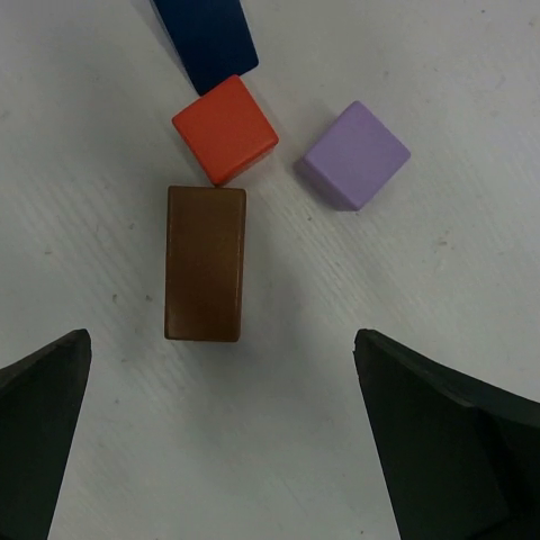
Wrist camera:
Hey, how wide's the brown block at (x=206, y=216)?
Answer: About 28 mm.
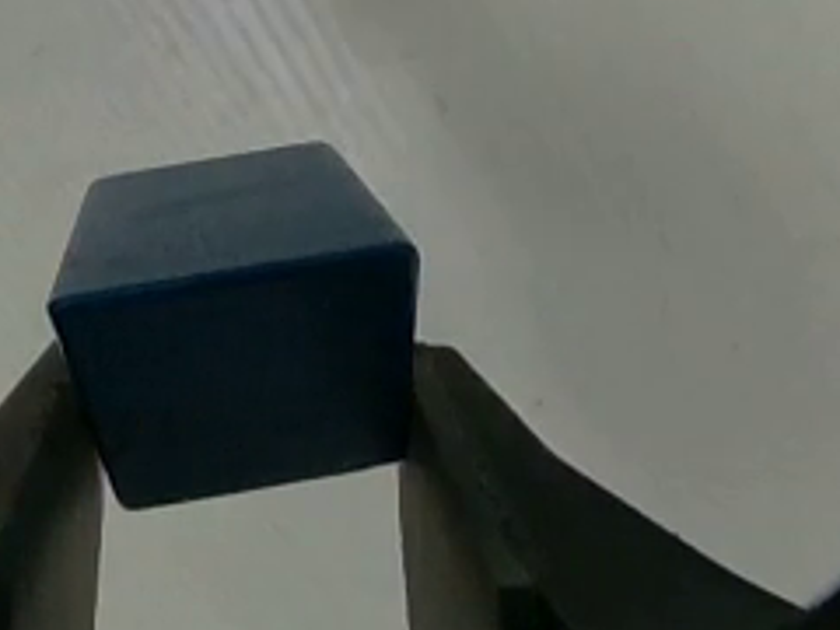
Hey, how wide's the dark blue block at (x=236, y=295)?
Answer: About 33 mm.
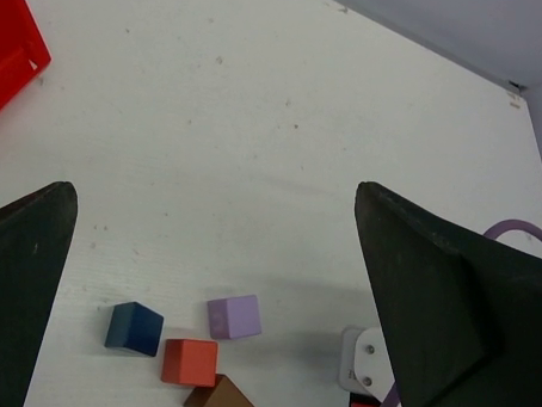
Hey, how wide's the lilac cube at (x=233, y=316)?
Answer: About 40 mm.
